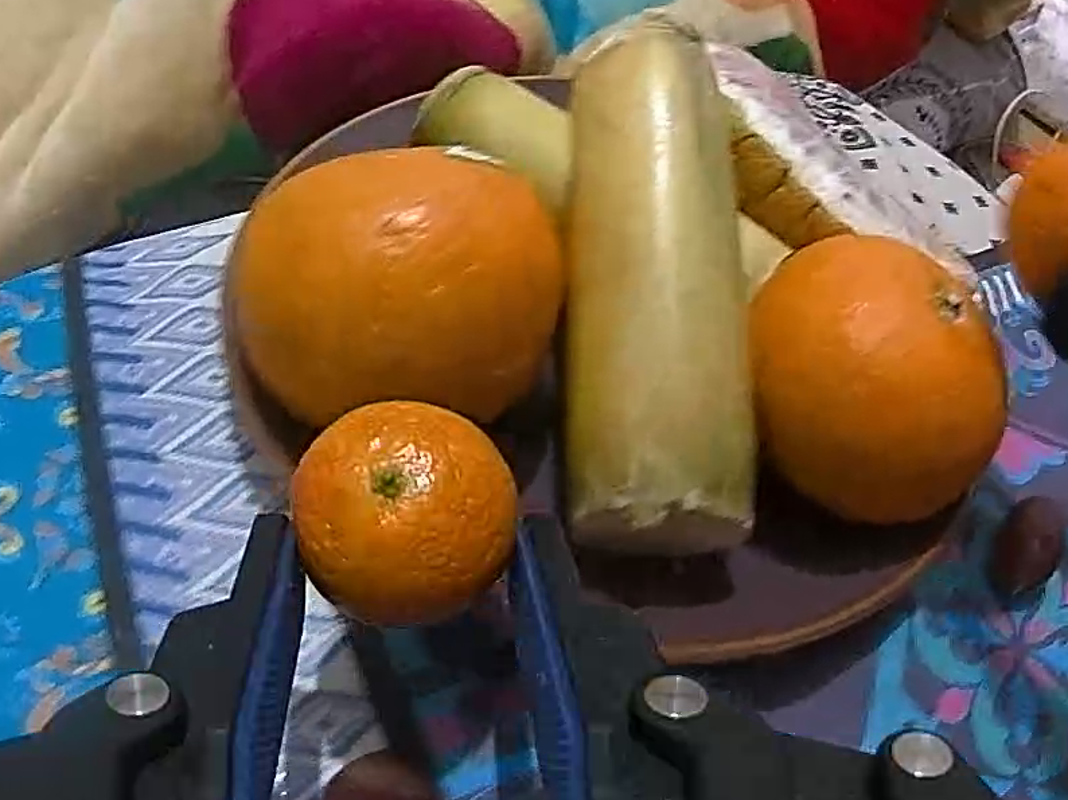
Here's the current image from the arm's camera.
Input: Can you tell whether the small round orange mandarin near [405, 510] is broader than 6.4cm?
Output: No.
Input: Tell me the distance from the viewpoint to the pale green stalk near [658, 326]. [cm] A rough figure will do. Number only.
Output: 14
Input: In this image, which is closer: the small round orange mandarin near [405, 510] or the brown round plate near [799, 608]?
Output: small round orange mandarin
